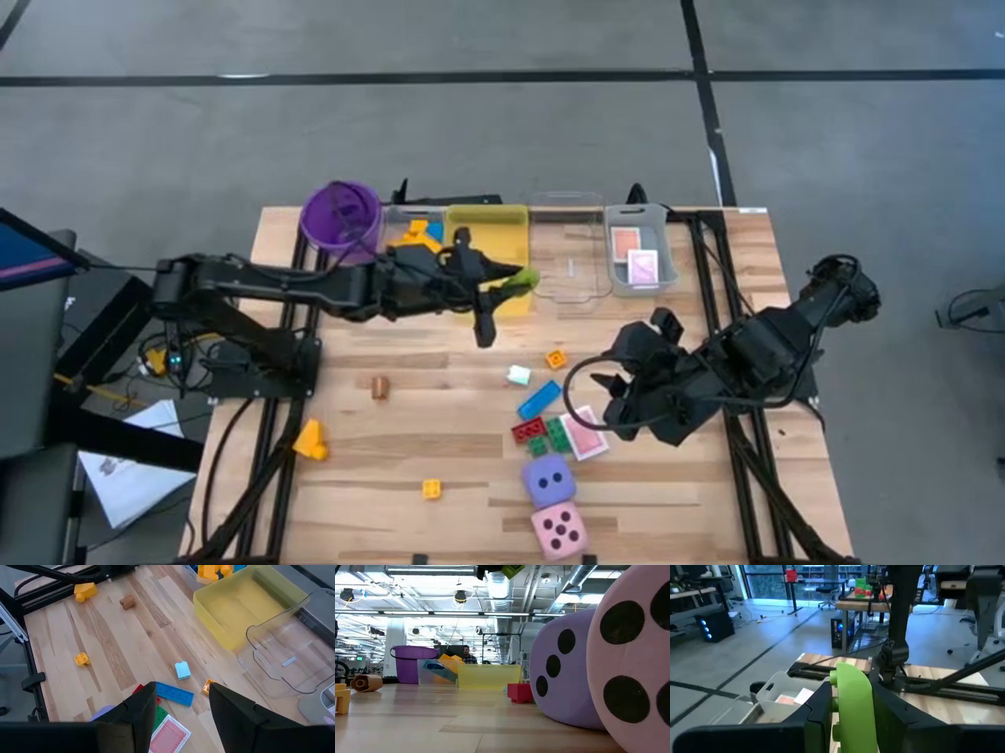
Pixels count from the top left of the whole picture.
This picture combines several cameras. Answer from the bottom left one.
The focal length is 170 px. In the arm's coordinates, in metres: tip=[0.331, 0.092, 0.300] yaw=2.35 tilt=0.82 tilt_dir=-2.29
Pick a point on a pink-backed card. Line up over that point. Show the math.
Pink-backed card: pixel (168, 736)
Spot straight below the gripper: (183, 726)
Gap right in the image: about -0.034 m
Gap up in the image: about -0.019 m
Image right, in the arm's axes = (cos(yaw), sin(yaw)) = (cos(2.35), sin(2.35)) = (-0.703, 0.711)
Image up, in the arm's axes = (-sin(yaw), cos(yaw)) = (-0.711, -0.703)
Move = gap right * image right + gap up * image up = -0.034 * (-0.703, 0.711) + (-0.019) * (-0.711, -0.703) = (0.037, -0.011) m
New position = tip + move = (0.331, 0.092) + (0.037, -0.011) = (0.368, 0.081) m
Distance to move = sqrt(0.037^2 + (-0.011)^2) = 0.039 m
Lined up to begin with (within 0.02 m)? 0.039 >= 0.02, so no
